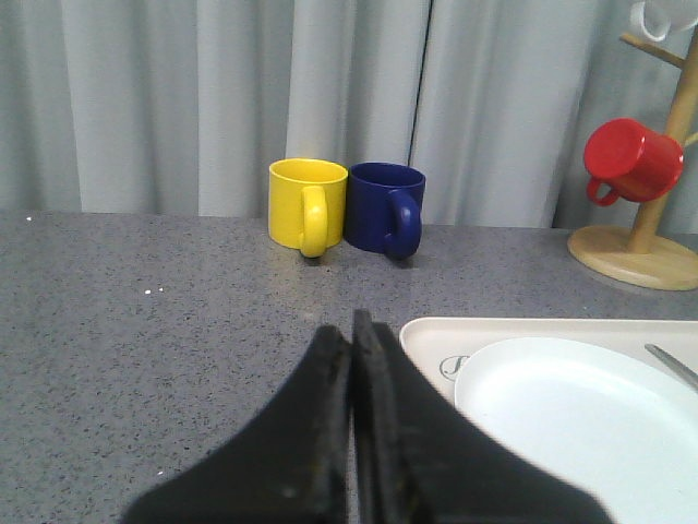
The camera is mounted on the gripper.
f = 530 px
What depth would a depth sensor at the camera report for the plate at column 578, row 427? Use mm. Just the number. 375
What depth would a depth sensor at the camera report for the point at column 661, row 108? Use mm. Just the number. 656
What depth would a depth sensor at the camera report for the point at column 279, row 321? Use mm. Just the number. 465
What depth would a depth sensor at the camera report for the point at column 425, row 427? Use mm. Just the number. 75
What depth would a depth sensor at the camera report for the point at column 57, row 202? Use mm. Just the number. 686
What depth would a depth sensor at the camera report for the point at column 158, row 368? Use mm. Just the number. 397
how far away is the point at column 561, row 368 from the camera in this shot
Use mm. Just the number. 427
